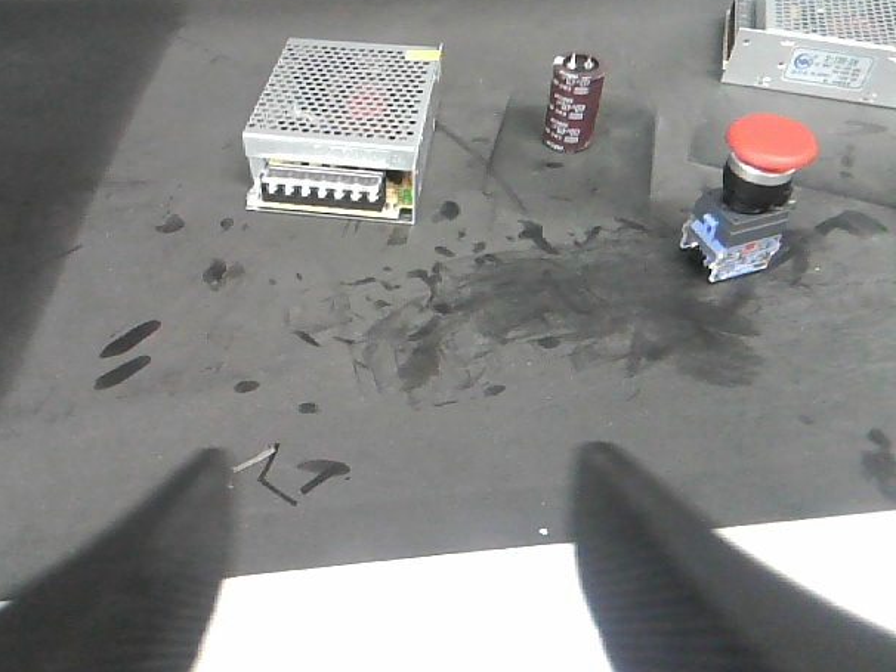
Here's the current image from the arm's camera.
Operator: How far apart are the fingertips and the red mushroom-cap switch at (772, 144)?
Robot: Around 28.3 centimetres
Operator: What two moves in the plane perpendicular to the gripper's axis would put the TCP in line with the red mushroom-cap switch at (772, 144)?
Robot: Right: 16.6 centimetres; up: 2.1 centimetres
